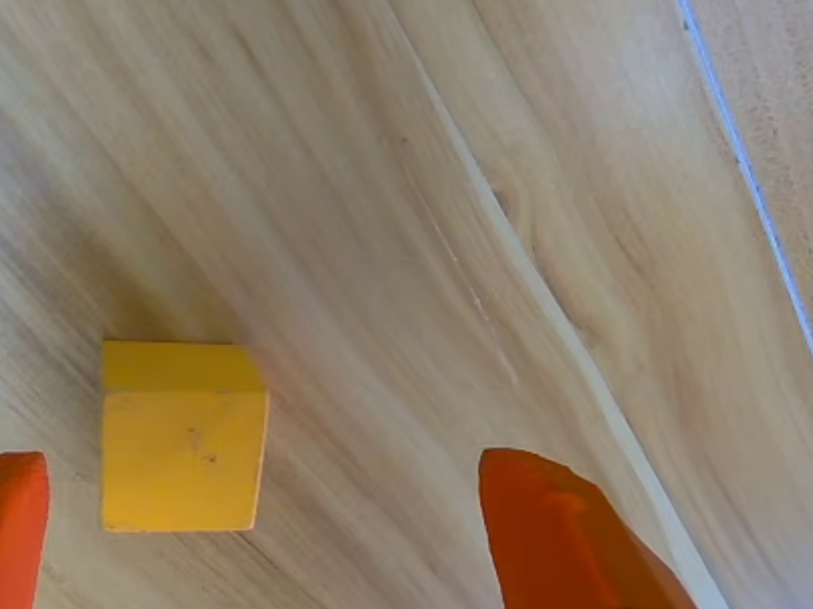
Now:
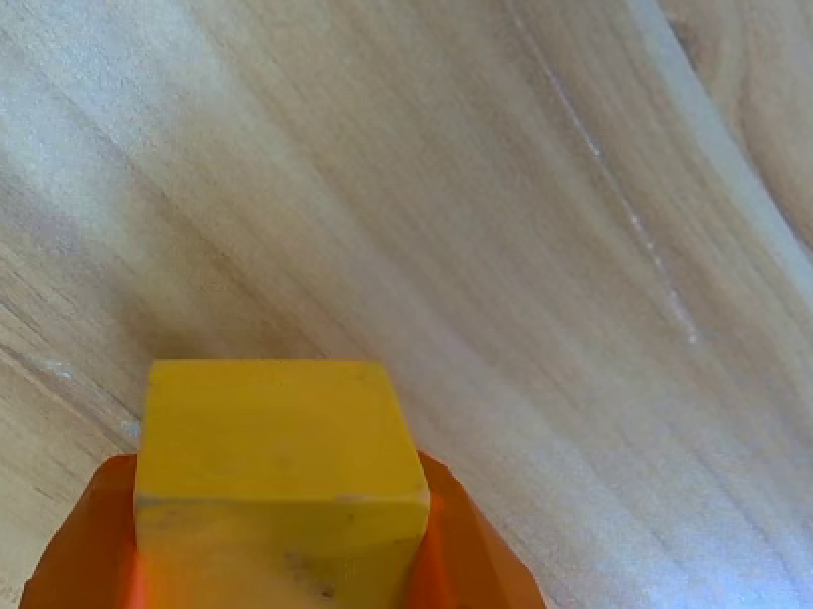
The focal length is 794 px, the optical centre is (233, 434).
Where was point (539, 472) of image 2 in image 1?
[422, 469]
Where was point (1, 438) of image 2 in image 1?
[57, 431]
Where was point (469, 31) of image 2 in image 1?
[384, 184]
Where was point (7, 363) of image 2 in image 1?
[73, 375]
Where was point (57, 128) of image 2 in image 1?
[135, 219]
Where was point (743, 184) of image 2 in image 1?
[536, 284]
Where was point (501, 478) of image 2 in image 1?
[397, 473]
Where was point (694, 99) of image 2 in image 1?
[508, 233]
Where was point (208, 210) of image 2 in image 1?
[223, 278]
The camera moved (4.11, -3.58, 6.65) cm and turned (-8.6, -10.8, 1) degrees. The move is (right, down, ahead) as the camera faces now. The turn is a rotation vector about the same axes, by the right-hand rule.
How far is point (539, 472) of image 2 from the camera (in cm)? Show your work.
Same point in image 1: (422, 469)
Lens distortion: small
With the camera's turn undone = (422, 469) rotated by (8.6, 10.8, -1) degrees = (591, 343)
Disparity in y = 343 - 472 = -129 px
Pixels from centre = 343 - 434 = -91 px
Depth = (focal length * move down - pixels from centre * move ahead) / disparity = (794 * (-3.58) - (-91) * 6.65) / (-129) = (-2842.52 - (-605.15)) / (-129) = -2237.37 / (-129) = 17.3 cm
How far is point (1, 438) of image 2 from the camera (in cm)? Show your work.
Same point in image 1: (57, 431)
Lens distortion: small
With the camera's turn undone = (57, 431) rotated by (8.6, 10.8, -1) degrees = (208, 314)
Disparity in x = 208 - 1 = 207 px
Pixels from centre = 208 - 233 = -25 px
Depth = (focal length * move right - pixels from centre * move ahead) / disparity = (794 * 4.11 - (-25) * 6.65) / 207 = (3263.34 - (-166.25)) / 207 = 3429.59 / 207 = 16.6 cm
